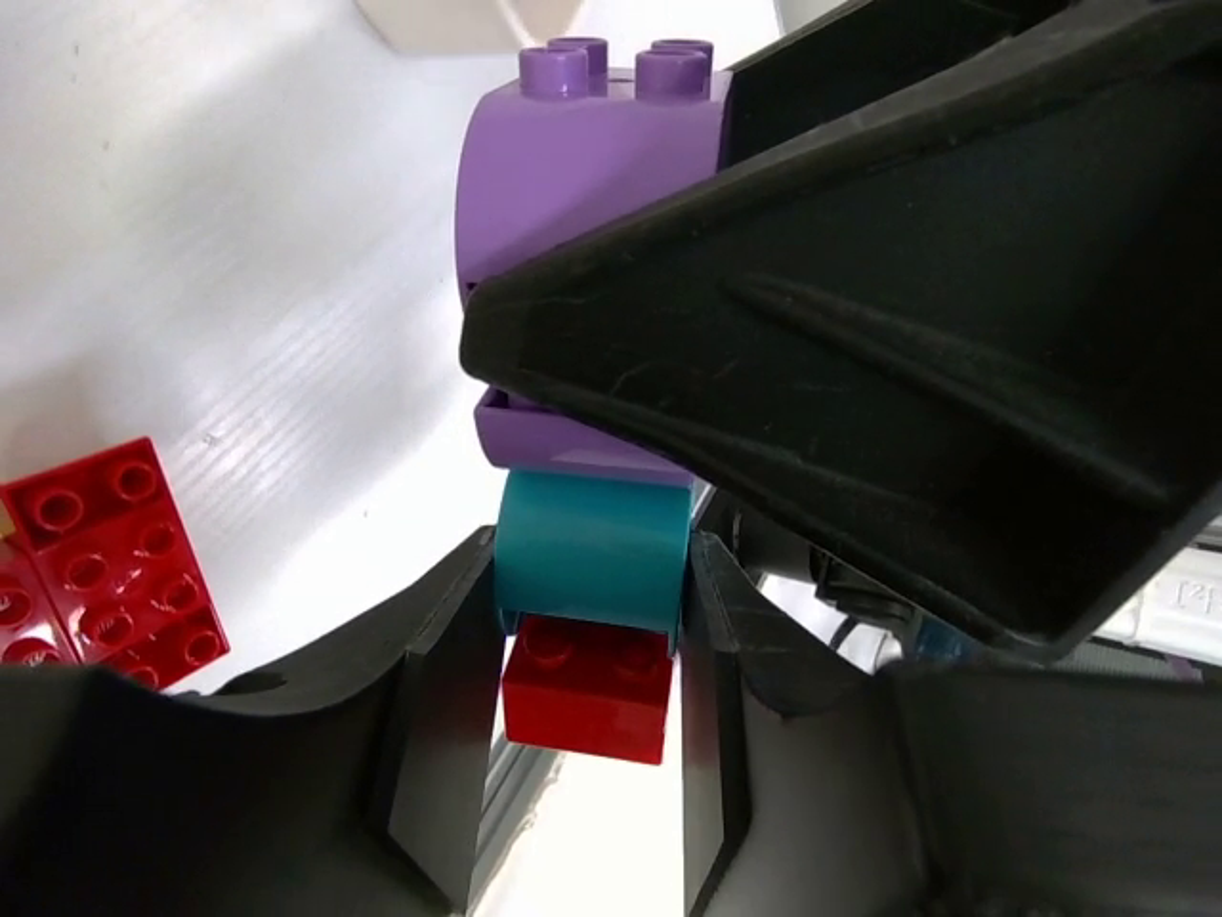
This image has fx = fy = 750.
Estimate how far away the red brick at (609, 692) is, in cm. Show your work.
Actual size ≈ 3.1 cm
Edge pixels: (503, 676), (667, 701)
Size in pixels = √((667 - 503)² + (701 - 676)²) = 166 px
Depth = focal length × actual size / size in pixels = 750 × 3.1 / 166 = 14.0 cm
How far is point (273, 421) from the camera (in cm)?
23.3
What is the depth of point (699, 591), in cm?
10.9
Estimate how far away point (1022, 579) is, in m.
0.08
